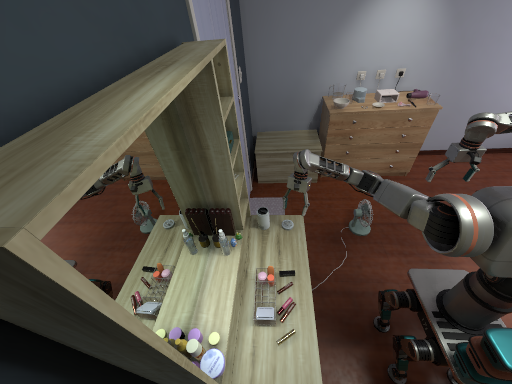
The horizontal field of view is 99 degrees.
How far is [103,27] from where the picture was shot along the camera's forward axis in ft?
1.412

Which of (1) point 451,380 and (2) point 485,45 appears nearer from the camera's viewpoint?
(1) point 451,380

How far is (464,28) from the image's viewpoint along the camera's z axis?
1.968m

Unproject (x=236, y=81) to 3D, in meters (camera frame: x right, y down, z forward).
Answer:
(-0.158, -0.896, 1.786)

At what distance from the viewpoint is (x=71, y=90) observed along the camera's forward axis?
363 mm

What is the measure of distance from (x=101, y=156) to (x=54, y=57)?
0.861 feet

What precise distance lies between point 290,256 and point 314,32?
2097 millimetres

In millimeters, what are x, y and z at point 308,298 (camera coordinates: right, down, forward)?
(222, 451, 932)

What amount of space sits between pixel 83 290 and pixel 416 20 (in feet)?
9.384

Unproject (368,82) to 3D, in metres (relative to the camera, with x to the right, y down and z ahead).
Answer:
(1.185, -1.153, 2.318)

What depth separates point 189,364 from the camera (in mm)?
411

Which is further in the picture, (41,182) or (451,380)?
(451,380)

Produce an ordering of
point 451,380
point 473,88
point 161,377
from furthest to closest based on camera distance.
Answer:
point 473,88
point 451,380
point 161,377

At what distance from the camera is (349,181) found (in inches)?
40.09

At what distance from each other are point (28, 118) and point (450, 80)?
125.59 inches

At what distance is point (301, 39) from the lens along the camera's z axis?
2109 mm

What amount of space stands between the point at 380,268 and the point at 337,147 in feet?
4.088

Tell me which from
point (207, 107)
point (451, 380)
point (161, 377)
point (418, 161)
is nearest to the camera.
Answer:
point (161, 377)

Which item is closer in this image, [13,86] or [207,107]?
[13,86]

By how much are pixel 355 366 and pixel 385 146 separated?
1969 millimetres

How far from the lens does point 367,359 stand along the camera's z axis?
4.447ft

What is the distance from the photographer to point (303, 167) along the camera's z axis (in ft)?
3.153

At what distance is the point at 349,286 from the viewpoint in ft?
5.542
